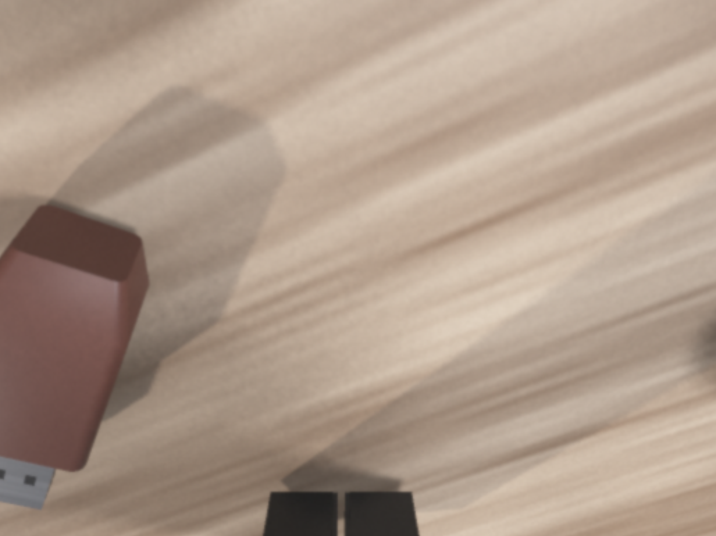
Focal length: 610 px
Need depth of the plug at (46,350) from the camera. 5.8 cm
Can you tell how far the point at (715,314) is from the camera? 8.0 cm
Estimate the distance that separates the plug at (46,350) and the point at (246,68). 3.3 cm
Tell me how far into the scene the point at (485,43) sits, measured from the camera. 5.9 cm
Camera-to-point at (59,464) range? 6.7 cm
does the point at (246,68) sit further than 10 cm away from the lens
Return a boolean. False
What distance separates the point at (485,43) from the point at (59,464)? 6.4 cm
